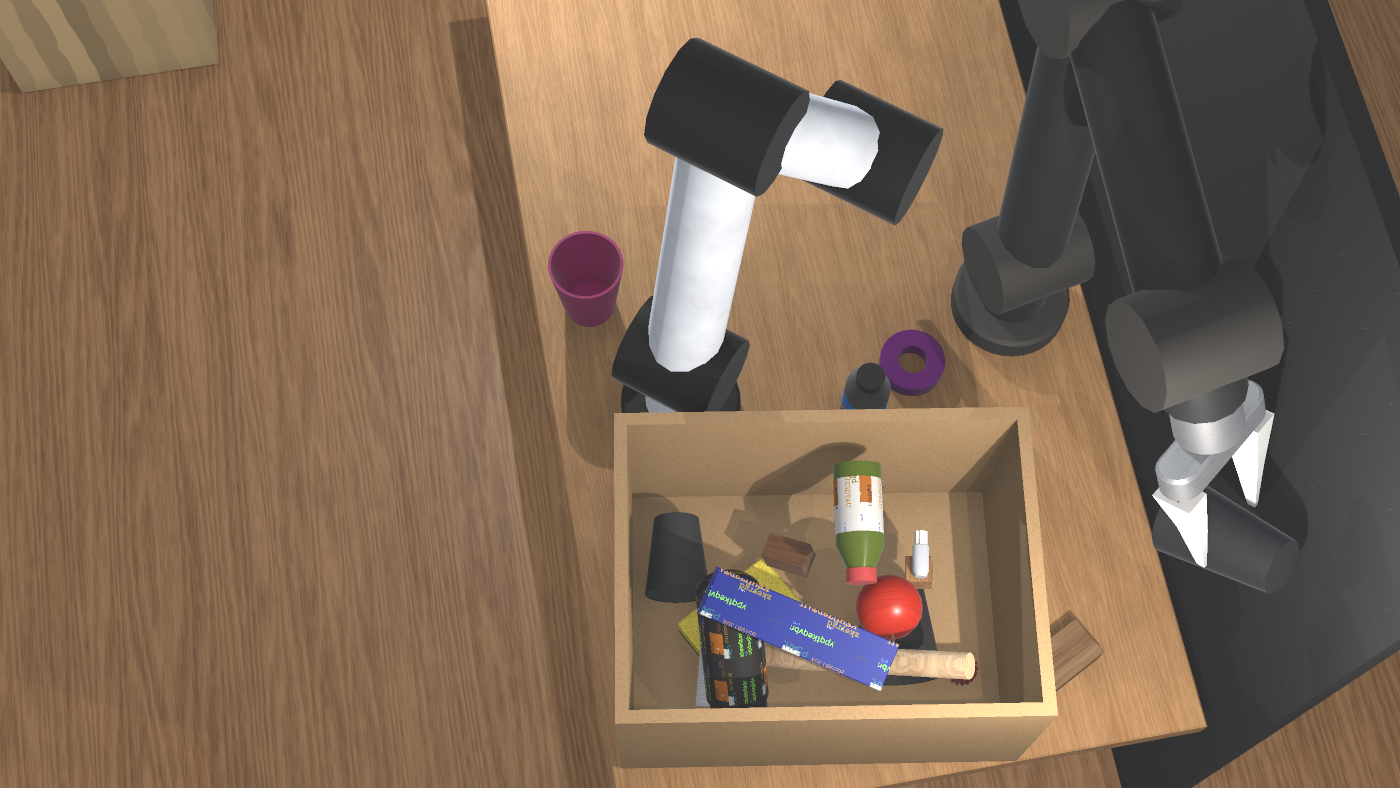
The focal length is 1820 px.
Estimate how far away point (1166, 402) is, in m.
1.456
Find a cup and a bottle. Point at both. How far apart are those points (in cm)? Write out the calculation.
Cup: pixel (586, 275), depth ≈ 203.2 cm
Bottle: pixel (858, 518), depth ≈ 176.1 cm
Difference across the image ≈ 37.6 cm
Depth difference = 203.2 − 176.1 = 27.1 cm
Total distance = √(difference across the image² + depth difference²) = √(37.6² + 27.1²) = 46.3 cm
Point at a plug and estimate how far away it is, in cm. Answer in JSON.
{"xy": [920, 554], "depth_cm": 180.8}
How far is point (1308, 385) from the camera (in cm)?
164.6
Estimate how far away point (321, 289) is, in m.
2.747
